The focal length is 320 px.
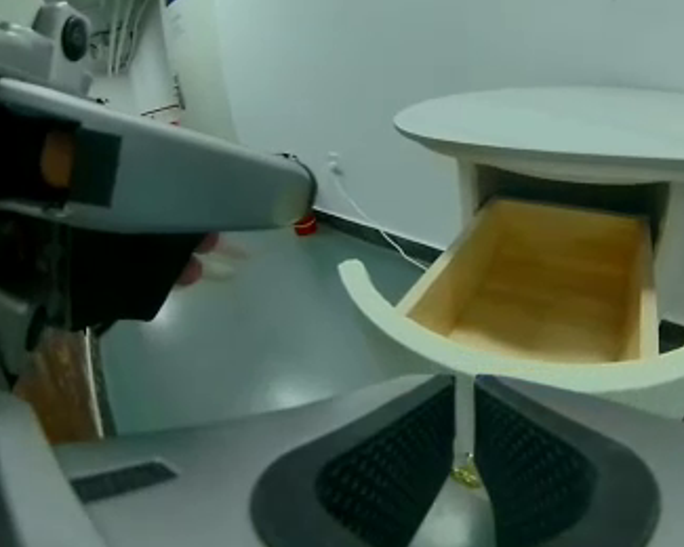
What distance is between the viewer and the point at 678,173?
0.138 m

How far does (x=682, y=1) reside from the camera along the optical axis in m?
0.244

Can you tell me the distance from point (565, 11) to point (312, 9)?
108.1cm

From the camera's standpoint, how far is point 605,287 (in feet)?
1.102

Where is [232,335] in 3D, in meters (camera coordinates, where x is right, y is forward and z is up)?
(-0.451, 1.379, -0.253)

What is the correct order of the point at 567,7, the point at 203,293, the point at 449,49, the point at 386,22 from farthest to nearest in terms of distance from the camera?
the point at 203,293 → the point at 386,22 → the point at 449,49 → the point at 567,7

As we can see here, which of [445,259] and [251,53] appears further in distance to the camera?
[251,53]

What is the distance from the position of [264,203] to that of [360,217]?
1556 millimetres

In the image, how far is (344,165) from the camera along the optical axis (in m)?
1.511

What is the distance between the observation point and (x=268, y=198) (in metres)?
0.102

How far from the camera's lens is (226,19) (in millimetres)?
1795

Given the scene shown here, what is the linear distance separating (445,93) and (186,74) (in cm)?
267.3

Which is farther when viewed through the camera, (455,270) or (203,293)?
(203,293)

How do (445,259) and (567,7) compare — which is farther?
(567,7)

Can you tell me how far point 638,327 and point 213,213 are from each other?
0.300 meters

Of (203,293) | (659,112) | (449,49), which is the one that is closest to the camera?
(659,112)

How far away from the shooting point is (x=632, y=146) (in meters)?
0.165

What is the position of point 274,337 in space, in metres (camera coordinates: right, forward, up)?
(-0.262, 1.296, -0.245)

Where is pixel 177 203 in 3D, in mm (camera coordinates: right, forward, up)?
(-44, 86, 17)

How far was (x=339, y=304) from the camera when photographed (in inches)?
52.91

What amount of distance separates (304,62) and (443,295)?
57.83 inches

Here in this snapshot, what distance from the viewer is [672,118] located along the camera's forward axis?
0.209m

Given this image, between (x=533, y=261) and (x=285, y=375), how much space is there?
3.051 feet
